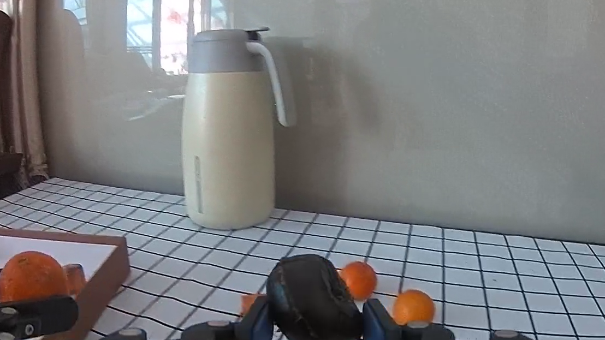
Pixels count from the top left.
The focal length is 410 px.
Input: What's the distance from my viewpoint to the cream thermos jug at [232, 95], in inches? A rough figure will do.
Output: 20 inches
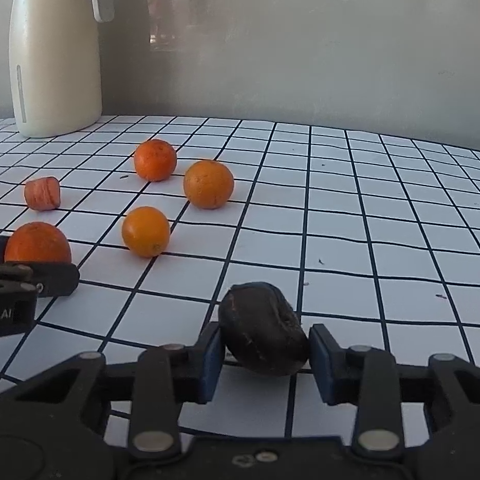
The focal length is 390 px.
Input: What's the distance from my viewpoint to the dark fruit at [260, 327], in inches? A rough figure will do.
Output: 5 inches
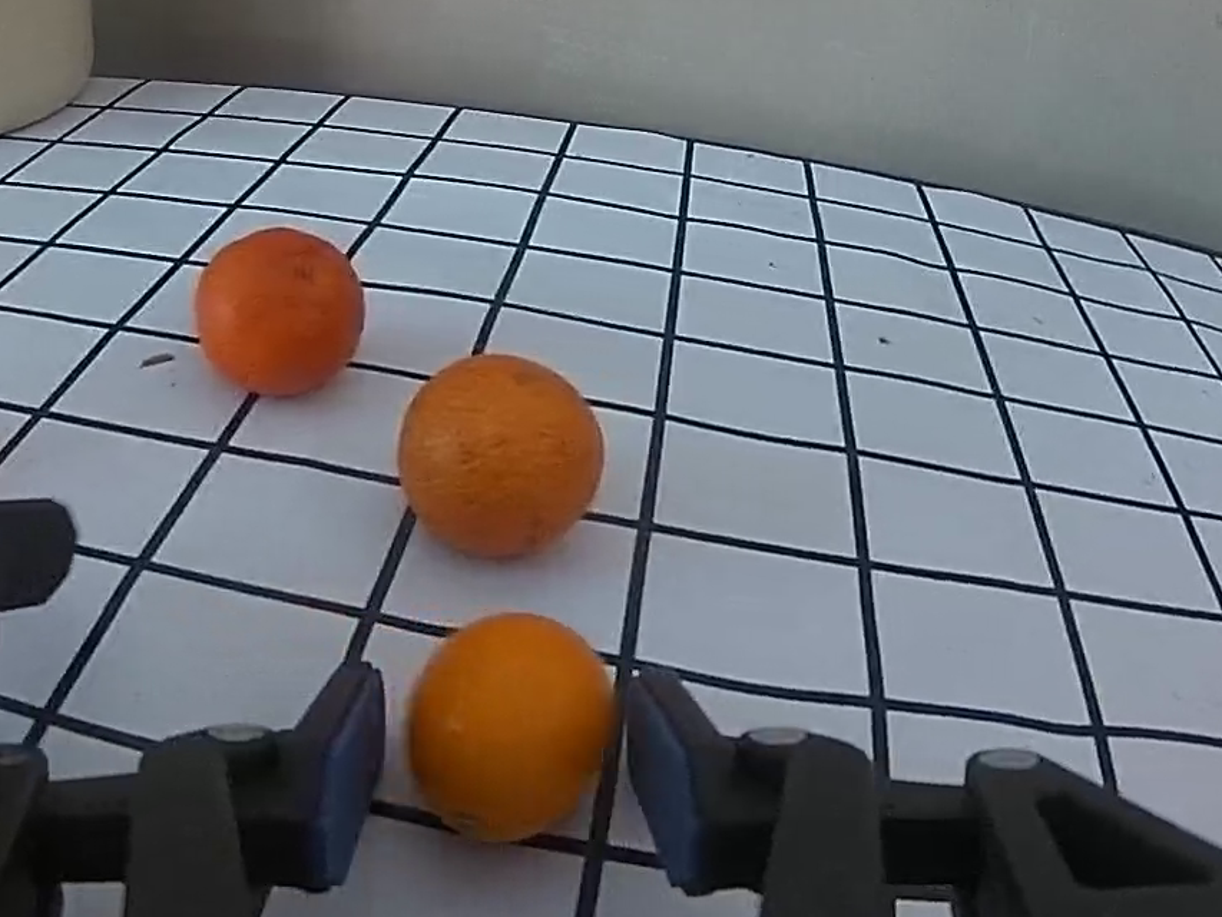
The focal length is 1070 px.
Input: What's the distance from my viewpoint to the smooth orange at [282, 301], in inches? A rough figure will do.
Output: 9 inches
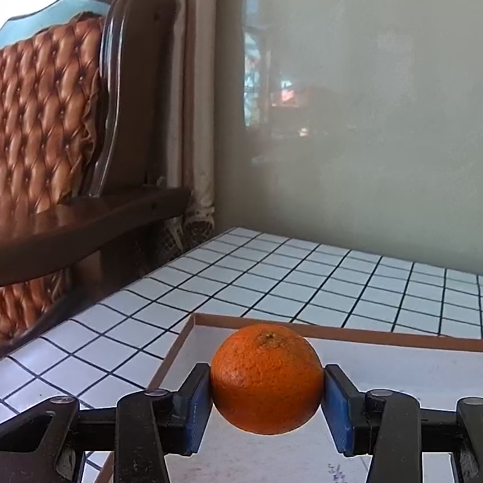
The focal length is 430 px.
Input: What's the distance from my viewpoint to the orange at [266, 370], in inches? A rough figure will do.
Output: 5 inches
